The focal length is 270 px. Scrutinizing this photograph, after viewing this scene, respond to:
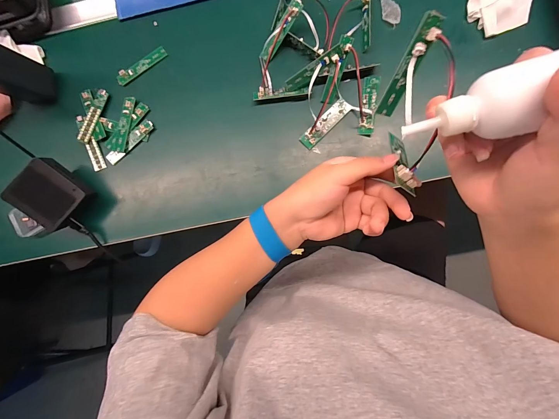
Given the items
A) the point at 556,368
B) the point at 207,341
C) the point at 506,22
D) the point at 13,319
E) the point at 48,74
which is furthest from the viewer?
the point at 13,319

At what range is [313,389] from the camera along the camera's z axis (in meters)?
0.213

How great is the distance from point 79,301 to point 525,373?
1455 millimetres

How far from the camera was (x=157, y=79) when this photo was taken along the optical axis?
41.9 cm

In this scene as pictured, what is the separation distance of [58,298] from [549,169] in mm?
1435

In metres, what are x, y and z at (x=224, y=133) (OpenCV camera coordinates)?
(-0.082, -0.116, 0.412)

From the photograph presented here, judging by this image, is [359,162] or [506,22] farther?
[506,22]

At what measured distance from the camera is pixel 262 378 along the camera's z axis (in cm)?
22.2

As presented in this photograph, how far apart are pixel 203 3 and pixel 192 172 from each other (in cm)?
26.2

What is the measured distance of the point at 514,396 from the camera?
19.8 centimetres

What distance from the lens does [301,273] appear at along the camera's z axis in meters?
0.426

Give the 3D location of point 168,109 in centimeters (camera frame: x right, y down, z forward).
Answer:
(-16.9, -15.2, 41.5)

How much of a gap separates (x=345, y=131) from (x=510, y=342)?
11.53 inches

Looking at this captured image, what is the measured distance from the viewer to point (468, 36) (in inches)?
15.10

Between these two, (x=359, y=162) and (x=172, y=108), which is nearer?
(x=359, y=162)

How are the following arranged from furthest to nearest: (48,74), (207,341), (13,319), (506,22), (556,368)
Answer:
(13,319)
(48,74)
(506,22)
(207,341)
(556,368)

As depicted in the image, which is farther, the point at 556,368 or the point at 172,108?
the point at 172,108

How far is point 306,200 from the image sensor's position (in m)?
0.237

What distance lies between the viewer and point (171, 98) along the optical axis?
41.7cm

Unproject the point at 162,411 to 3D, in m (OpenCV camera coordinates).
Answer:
(-0.088, 0.152, 0.206)

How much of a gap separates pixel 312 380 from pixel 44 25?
2.053 feet

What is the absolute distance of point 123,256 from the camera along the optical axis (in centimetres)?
100.4

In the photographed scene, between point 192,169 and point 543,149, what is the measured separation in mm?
376
